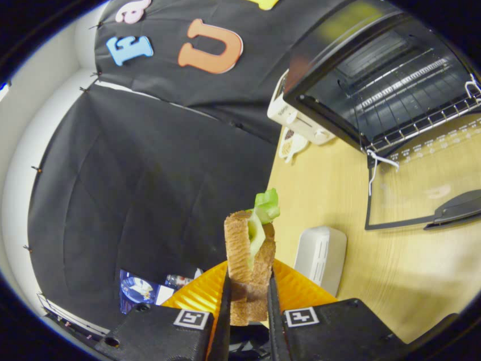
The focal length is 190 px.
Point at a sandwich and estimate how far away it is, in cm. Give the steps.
Pixel: (248, 224)
Edge pixels: (227, 257), (274, 257)
Apparent span = 274 - 227 = 47 px
Actual span ≈ 2.9 cm
Distance from the camera = focal length × actual span / apparent span = 190 × 2.9 / 47 = 11.7 cm
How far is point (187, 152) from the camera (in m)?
0.915
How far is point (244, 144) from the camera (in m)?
0.979
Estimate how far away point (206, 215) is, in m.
0.944
